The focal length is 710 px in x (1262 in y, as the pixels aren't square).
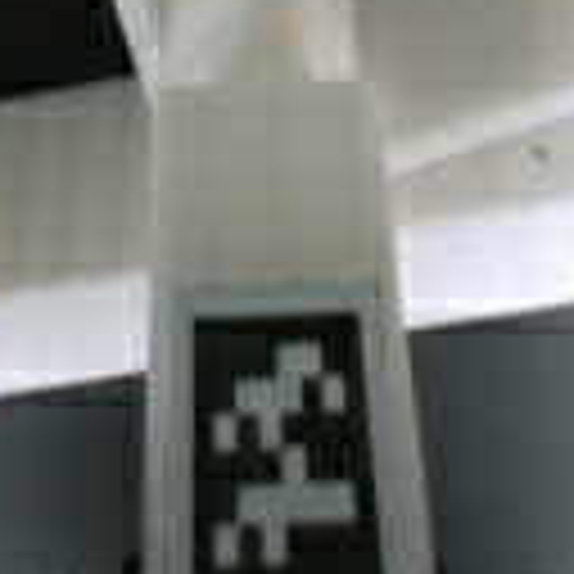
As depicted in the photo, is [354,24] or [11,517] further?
[11,517]

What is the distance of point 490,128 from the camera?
128 mm

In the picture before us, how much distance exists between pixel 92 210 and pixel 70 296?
0.035ft

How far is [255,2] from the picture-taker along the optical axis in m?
0.09

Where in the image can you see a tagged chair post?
[282,436]

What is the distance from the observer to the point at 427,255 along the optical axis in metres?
0.14

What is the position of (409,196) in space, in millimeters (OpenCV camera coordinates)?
(23, -10, 135)

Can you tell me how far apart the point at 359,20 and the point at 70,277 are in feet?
0.21

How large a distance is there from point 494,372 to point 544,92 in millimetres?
100

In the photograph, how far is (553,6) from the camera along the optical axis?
133mm

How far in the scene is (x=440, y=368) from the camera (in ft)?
0.71

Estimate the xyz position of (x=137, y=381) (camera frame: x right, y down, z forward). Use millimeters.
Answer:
(-44, 16, 208)

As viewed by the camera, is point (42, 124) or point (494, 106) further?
point (42, 124)

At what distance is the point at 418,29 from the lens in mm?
135

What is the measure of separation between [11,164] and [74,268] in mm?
23

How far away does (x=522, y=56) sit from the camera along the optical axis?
0.13 meters

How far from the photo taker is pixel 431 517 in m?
0.26
